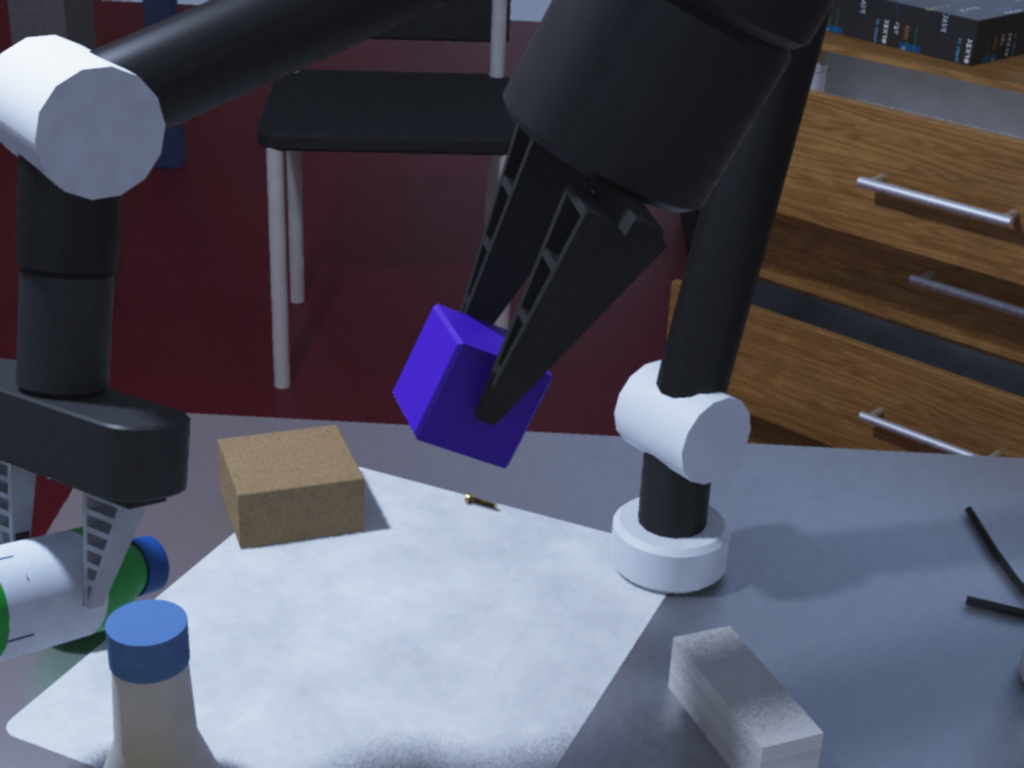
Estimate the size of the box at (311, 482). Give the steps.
Physical size ≈ 10.4 cm
Opposite edges: (222, 495), (362, 475)
Size in pixels = sqrt((362 - 222)^2 + (495 - 475)^2) = 141 px
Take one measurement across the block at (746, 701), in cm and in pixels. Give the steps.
Physical size ≈ 5.3 cm
Opposite edges: (706, 736), (774, 677)
Size in pixels = sqrt((774 - 706)^2 + (736 - 677)^2) = 90 px
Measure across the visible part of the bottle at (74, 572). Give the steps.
Physical size ≈ 5.2 cm
Opposite edges: (65, 531), (89, 634)
Size in pixels = sqrt((89 - 65)^2 + (634 - 531)^2) = 106 px
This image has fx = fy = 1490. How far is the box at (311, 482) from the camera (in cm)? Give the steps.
Distance = focal length * physical size / size in pixels = 1490 * 10.4 / 141 = 109.9 cm
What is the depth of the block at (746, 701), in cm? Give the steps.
Distance = focal length * physical size / size in pixels = 1490 * 5.3 / 90 = 87.7 cm
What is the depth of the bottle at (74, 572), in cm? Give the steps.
Distance = focal length * physical size / size in pixels = 1490 * 5.2 / 106 = 73.1 cm
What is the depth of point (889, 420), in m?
1.74
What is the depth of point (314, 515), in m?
1.03
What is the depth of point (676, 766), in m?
0.84
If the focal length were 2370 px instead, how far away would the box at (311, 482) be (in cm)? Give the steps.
Distance = focal length * physical size / size in pixels = 2370 * 10.4 / 141 = 174.8 cm
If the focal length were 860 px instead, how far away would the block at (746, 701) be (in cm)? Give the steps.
Distance = focal length * physical size / size in pixels = 860 * 5.3 / 90 = 50.6 cm
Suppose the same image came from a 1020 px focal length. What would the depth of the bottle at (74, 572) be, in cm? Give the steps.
Distance = focal length * physical size / size in pixels = 1020 * 5.2 / 106 = 50.0 cm
